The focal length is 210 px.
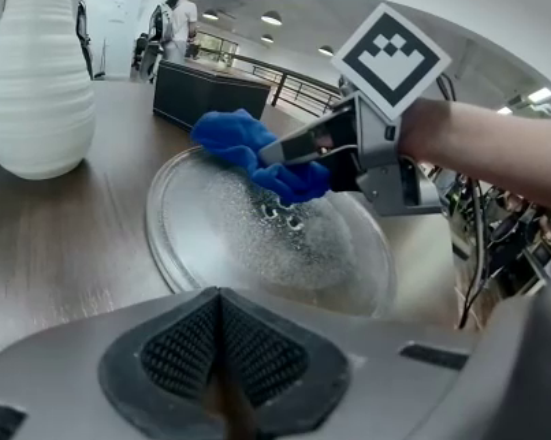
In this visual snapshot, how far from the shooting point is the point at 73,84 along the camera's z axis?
8.2 centimetres

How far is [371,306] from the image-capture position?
0.177m

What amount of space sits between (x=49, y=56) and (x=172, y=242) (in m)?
0.163

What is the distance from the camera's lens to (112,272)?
0.100 m

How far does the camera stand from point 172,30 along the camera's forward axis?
1.500 metres

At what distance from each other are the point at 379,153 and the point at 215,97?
22.8cm

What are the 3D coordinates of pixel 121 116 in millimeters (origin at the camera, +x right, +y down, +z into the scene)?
(-233, -159, 233)

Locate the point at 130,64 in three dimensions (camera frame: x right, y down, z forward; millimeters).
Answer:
(-2865, -3252, 2826)

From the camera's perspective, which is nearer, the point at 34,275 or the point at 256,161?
the point at 34,275

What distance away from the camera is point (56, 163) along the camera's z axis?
0.331 feet

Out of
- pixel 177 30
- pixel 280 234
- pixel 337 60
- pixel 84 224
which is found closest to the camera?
pixel 84 224

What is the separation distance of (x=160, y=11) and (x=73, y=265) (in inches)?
112.31

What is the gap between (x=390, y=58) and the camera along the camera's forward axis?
4.58 inches

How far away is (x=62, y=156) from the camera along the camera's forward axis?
0.102m

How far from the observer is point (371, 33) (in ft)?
0.373

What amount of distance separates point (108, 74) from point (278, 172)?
4.979 meters

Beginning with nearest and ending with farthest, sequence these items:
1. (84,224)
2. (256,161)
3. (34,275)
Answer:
(34,275) < (84,224) < (256,161)

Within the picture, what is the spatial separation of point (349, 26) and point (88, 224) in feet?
14.784

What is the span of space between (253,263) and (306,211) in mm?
105

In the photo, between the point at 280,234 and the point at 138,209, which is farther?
the point at 280,234

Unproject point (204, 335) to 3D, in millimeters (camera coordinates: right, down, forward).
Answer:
(-31, 57, 91)

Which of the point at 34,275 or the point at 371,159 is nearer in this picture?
the point at 34,275

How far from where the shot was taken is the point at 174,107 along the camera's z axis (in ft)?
0.883
